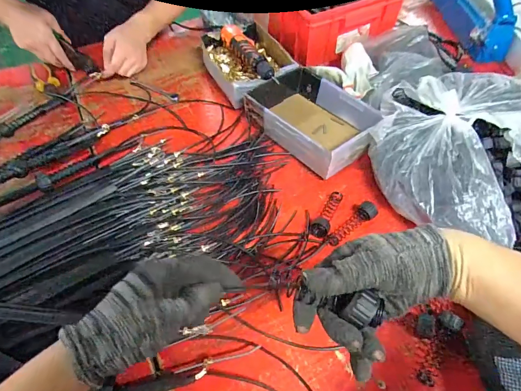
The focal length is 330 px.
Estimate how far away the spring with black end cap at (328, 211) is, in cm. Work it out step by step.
Edges: (337, 191), (314, 236)
Physical span ≈ 8.7 cm
Span in the image = √((337 − 314)² + (236 − 191)²) = 51 px
Depth = focal length × physical span ÷ span in the image = 330 × 8.7 ÷ 51 = 56.3 cm
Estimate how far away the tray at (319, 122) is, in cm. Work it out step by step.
Edges: (261, 82), (359, 156)
Physical span ≈ 25.8 cm
Span in the image = √((359 − 261)² + (156 − 82)²) = 123 px
Depth = focal length × physical span ÷ span in the image = 330 × 25.8 ÷ 123 = 69.2 cm
